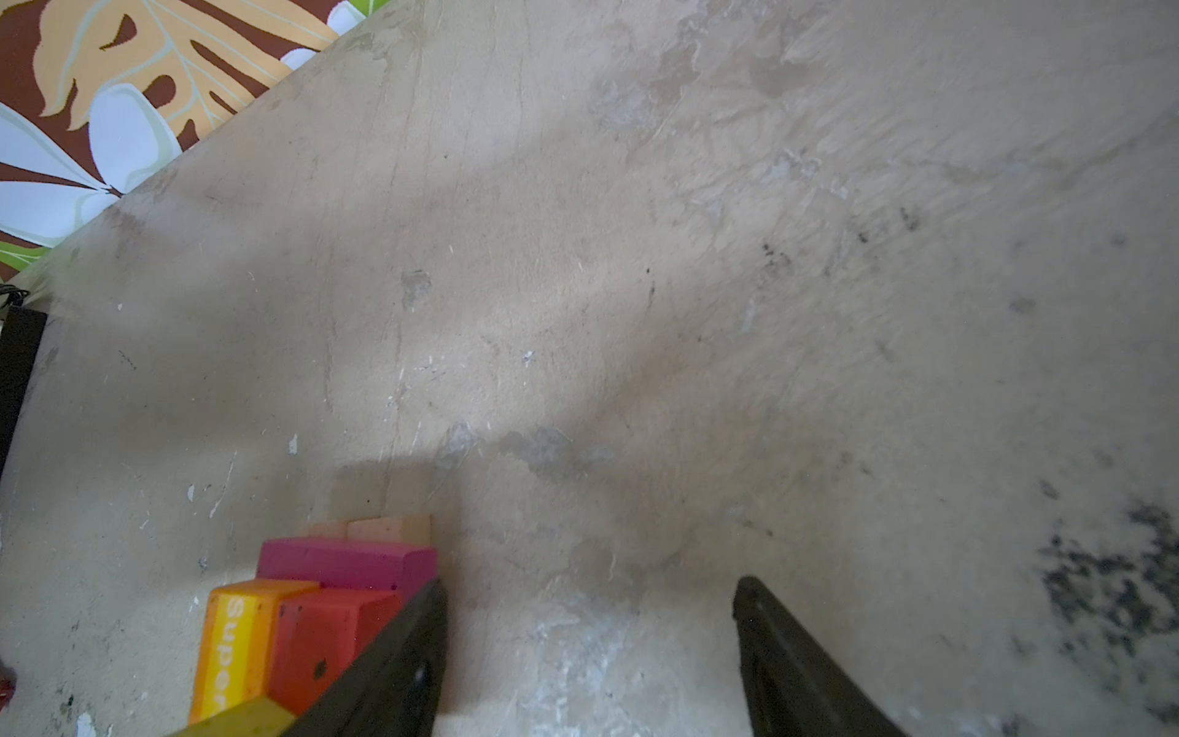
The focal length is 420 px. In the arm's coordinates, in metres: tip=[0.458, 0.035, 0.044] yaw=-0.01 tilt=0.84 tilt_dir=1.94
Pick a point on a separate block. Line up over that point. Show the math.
Separate block: pixel (329, 623)
Where the gripper would land: (622, 581)
Error right in the picture ≈ -0.062 m
Error up in the picture ≈ -0.006 m
Picture right, in the arm's axes = (cos(yaw), sin(yaw)) = (cos(-0.01), sin(-0.01)) = (1.000, -0.010)
Picture up, in the arm's axes = (-sin(yaw), cos(yaw)) = (0.010, 1.000)
Move = error right * picture right + error up * picture up = -0.062 * (1.000, -0.010) + (-0.006) * (0.010, 1.000) = (-0.062, -0.005) m
Goal = tip + move = (0.458, 0.035) + (-0.062, -0.005) = (0.396, 0.030) m
Length of the move = sqrt((-0.062)^2 + (-0.005)^2) = 0.062 m
Lined up before moving (within 0.02 m)? 0.062 >= 0.02, so no
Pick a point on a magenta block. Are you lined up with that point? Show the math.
Magenta block: pixel (346, 564)
Where the gripper would land: (622, 581)
Error right in the picture ≈ -0.075 m
Error up in the picture ≈ 0.004 m
Picture right, in the arm's axes = (cos(yaw), sin(yaw)) = (cos(-0.01), sin(-0.01)) = (1.000, -0.010)
Picture up, in the arm's axes = (-sin(yaw), cos(yaw)) = (0.010, 1.000)
Move = error right * picture right + error up * picture up = -0.075 * (1.000, -0.010) + 0.004 * (0.010, 1.000) = (-0.075, 0.005) m
Goal = tip + move = (0.458, 0.035) + (-0.075, 0.005) = (0.383, 0.040) m
Length of the move = sqrt((-0.075)^2 + 0.005^2) = 0.075 m
Lined up (within 0.02 m)? 0.075 >= 0.02, so no
